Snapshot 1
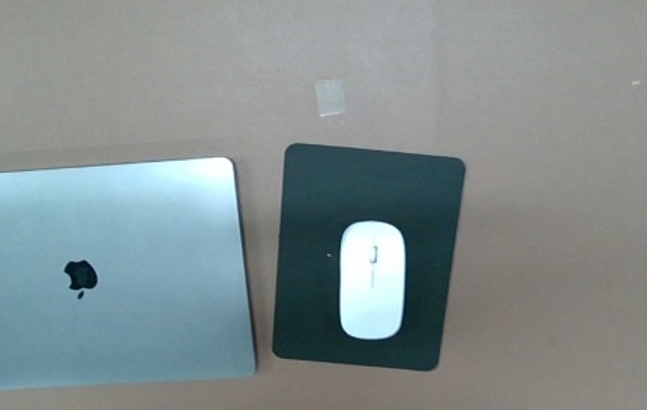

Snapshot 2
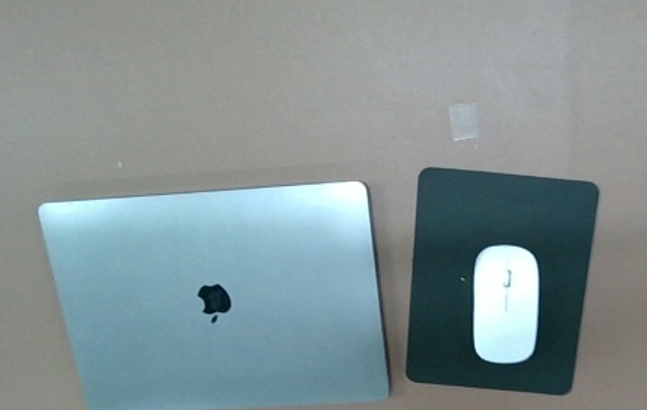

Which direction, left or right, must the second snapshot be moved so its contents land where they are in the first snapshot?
left
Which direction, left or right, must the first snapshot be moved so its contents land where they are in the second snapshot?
right
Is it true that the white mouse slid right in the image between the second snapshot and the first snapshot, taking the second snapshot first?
no
